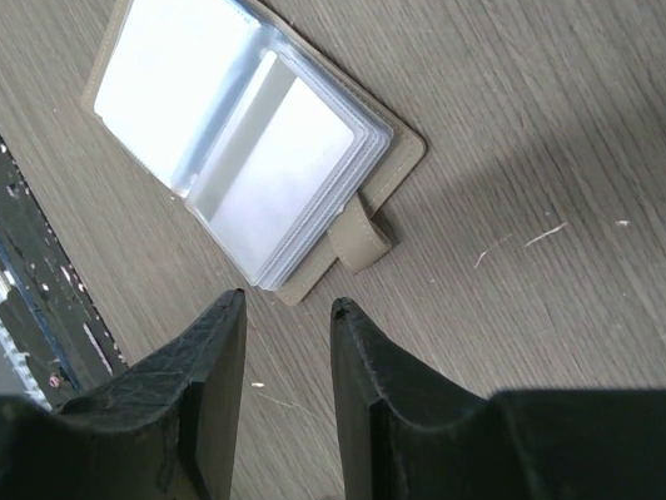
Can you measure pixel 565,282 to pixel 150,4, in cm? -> ~20.8 cm
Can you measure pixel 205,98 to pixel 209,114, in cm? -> ~0.7 cm
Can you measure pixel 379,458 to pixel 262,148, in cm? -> ~18.2 cm
